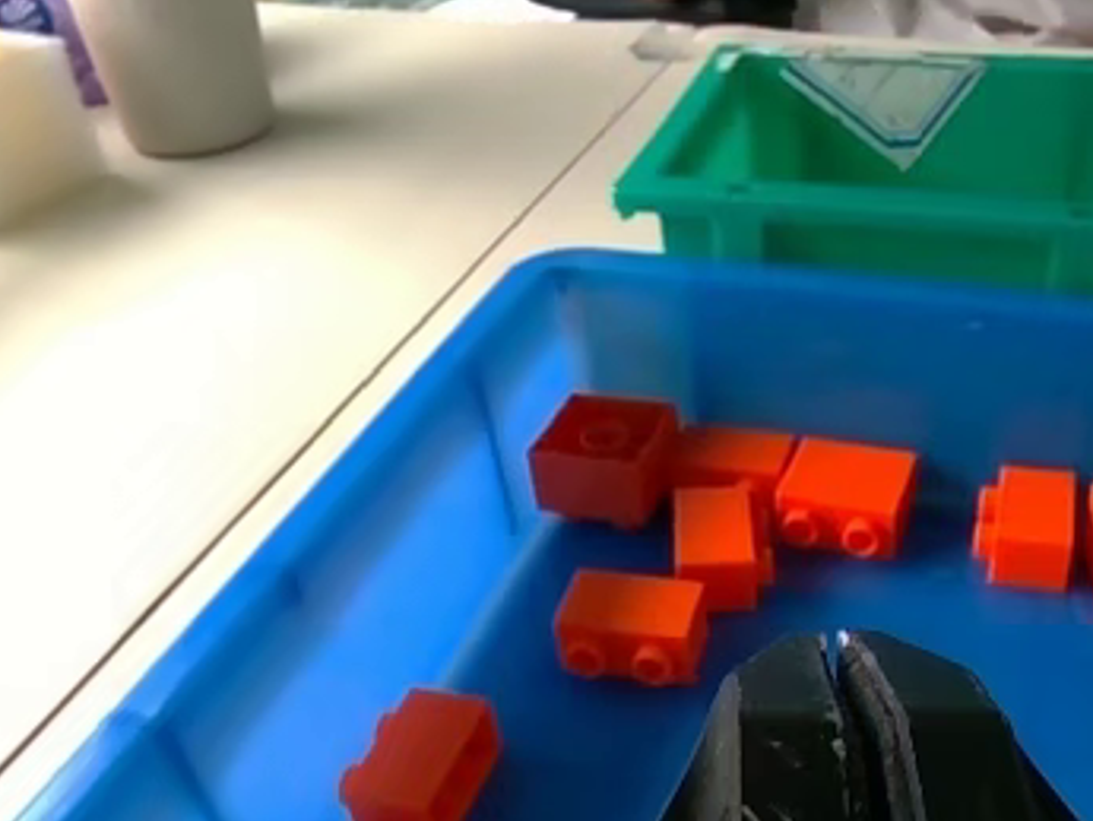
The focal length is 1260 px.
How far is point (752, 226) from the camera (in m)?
0.314
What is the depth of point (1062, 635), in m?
0.280
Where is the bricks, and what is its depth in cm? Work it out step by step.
Pixel: (628, 626)
Opposite edges: (555, 623), (704, 634)
Apparent span = sqrt((704 - 555)^2 + (634 - 623)^2) = 149 px
Physical span: about 3.2 cm
Depth = focal length * physical span / apparent span = 1260 * 3.2 / 149 = 27.1 cm
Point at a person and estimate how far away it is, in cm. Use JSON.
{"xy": [1053, 4], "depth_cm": 84.1}
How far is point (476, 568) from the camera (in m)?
0.294
